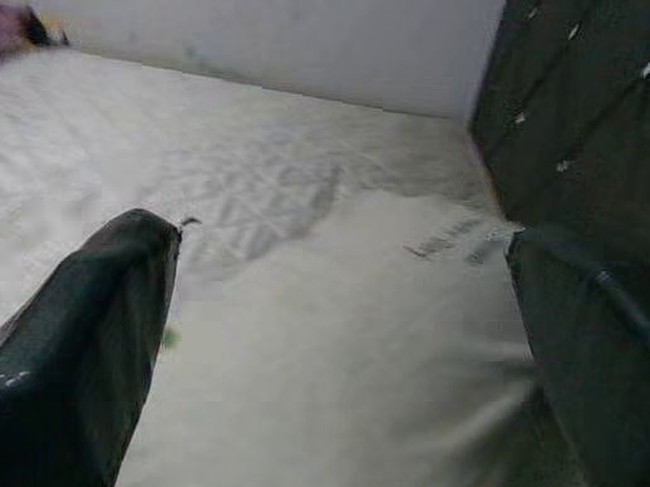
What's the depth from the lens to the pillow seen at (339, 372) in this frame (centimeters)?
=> 39.9 centimetres.
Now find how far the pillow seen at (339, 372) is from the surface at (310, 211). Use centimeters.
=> 55.0 centimetres.
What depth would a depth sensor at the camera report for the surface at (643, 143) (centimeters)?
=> 58.5 centimetres.
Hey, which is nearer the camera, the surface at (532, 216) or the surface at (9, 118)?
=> The surface at (532, 216).
